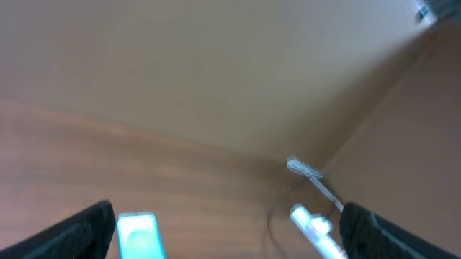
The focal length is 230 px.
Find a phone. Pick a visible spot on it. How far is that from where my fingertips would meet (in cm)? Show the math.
Where the fingertips would meet: pixel (228, 212), depth ≈ 9.5 cm
Phone: pixel (140, 239), depth ≈ 39.9 cm
Forward = object depth − fingertip depth = 39.9 − 9.5 = 30.4 cm
Right of the fingertips ≈ -15.5 cm
Down from the fingertips ≈ 15.6 cm
Distance = √(forward² + right² + down²) = √(30.4² + (-15.5)² + 15.6²) = 37.5 cm
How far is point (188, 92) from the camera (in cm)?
67.3
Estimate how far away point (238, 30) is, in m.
0.619
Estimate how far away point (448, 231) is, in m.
0.726
